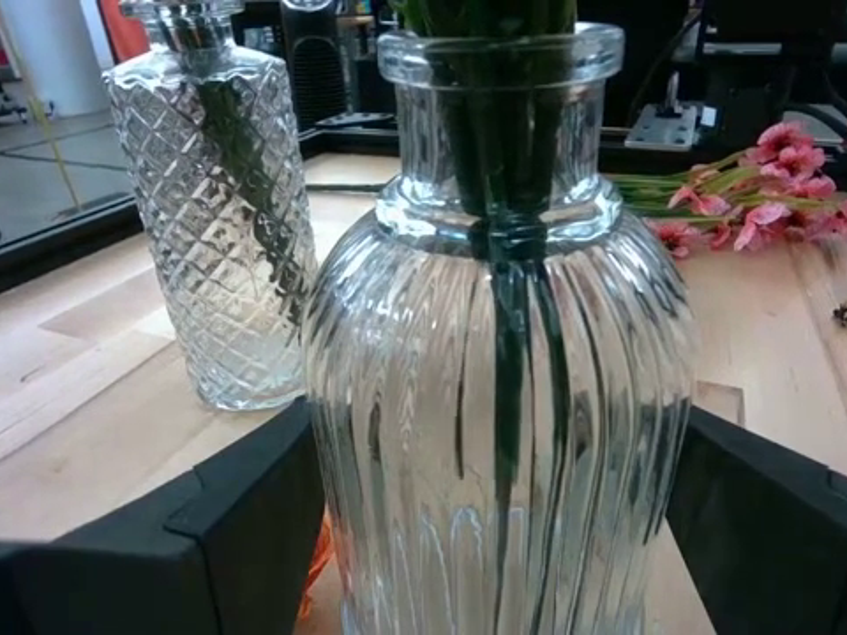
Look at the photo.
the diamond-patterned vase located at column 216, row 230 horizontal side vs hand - Left
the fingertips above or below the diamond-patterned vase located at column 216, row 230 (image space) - Below
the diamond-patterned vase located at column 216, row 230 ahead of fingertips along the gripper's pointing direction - 8.2 centimeters
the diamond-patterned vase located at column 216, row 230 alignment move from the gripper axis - 8.1 centimeters to the left; 2.1 centimeters up
